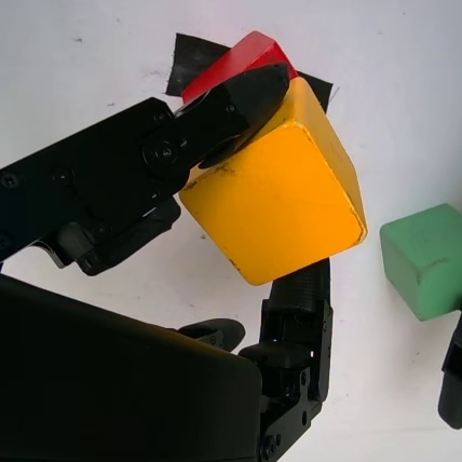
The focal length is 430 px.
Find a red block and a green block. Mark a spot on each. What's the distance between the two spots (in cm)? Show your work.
Red block: pixel (233, 63), depth ~ 18.8 cm
Green block: pixel (432, 259), depth ~ 24.3 cm
Gap across the image ~ 14.5 cm
Depth gap = 24.3 - 18.8 = 5.5 cm
Total distance = sqrt(gap across the image**2 + depth gap**2) = sqrt(14.5**2 + 5.5**2) = 15.5 cm
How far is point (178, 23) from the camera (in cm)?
20.2
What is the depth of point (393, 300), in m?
0.321
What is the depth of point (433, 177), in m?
0.264
